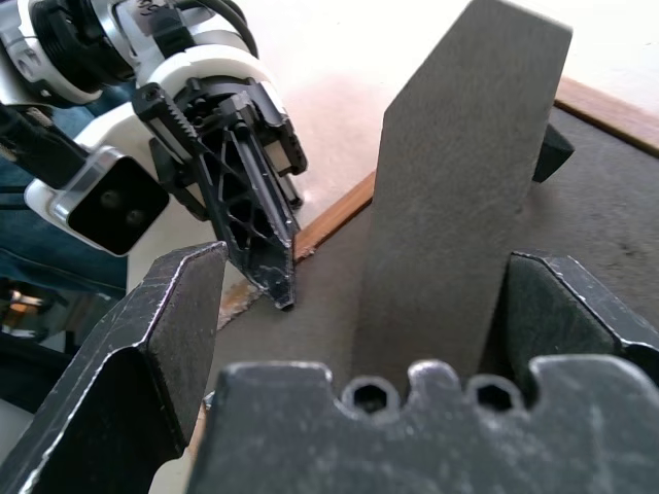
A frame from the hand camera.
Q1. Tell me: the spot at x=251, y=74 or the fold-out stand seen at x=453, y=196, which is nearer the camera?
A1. It looks like the fold-out stand seen at x=453, y=196 is nearer.

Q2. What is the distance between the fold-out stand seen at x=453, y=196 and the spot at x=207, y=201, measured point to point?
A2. About 8.5 cm apart.

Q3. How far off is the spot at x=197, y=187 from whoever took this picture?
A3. Depth: 16.7 cm.

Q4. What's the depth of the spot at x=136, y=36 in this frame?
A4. The depth is 19.2 cm.

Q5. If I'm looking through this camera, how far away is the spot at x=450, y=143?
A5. The camera is 10.5 cm from the spot at x=450, y=143.

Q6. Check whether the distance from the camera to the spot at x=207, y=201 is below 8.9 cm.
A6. no

